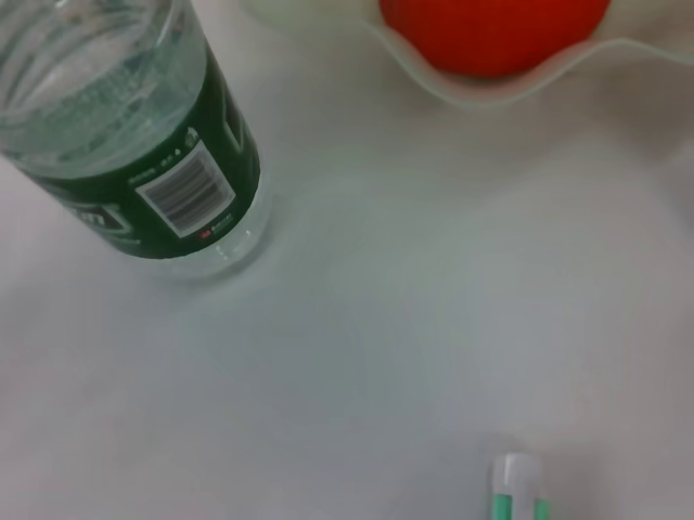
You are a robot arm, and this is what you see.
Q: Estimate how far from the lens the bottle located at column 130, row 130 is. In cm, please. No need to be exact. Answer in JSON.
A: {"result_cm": 15}
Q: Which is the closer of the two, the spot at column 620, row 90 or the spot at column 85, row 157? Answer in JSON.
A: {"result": "spot at column 85, row 157"}
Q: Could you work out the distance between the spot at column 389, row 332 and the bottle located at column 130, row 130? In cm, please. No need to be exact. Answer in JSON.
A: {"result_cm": 11}
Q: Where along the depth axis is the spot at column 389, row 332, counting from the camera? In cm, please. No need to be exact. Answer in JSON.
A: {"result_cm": 22}
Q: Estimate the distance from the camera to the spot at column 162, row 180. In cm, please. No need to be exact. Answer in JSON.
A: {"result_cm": 17}
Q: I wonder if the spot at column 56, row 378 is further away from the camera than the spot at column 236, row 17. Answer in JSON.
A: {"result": false}
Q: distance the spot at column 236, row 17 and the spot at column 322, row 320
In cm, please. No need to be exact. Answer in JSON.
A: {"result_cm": 14}
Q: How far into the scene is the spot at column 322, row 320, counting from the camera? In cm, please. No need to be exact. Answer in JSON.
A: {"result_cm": 22}
